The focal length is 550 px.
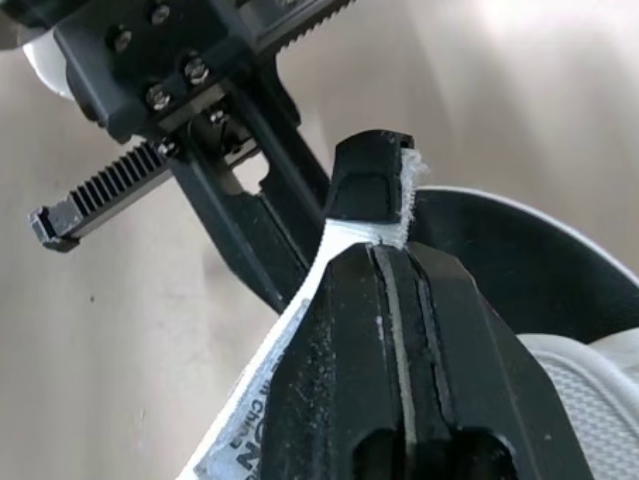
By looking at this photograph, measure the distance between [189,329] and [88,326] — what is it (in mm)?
42

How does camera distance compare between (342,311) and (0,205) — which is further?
(0,205)

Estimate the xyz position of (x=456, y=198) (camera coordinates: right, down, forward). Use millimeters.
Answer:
(36, -11, 145)

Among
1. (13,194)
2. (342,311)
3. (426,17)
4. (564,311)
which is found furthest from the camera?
(13,194)

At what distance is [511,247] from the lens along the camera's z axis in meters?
0.13

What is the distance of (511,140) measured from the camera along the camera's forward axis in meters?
0.16

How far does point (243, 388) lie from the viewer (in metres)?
0.09

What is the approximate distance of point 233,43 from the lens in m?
0.11

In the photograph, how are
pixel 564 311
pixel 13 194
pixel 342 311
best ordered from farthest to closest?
1. pixel 13 194
2. pixel 564 311
3. pixel 342 311

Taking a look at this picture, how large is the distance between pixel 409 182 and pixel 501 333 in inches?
1.67

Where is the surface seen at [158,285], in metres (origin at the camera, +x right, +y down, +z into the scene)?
(-0.054, 0.015, 0.188)

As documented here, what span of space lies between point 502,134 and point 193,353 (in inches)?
4.52

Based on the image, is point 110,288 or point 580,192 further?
point 110,288

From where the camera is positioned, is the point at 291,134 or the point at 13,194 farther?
the point at 13,194

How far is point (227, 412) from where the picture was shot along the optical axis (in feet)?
0.29

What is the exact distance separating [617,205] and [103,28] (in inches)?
5.13

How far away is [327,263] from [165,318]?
11.1 cm

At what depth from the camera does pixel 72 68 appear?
0.12 m

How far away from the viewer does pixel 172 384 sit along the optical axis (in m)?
0.17

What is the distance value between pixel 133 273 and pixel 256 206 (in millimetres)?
86

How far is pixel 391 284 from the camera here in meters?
0.07

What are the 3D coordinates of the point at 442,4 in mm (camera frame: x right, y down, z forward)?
(41, -79, 179)

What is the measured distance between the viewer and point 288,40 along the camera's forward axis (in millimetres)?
122
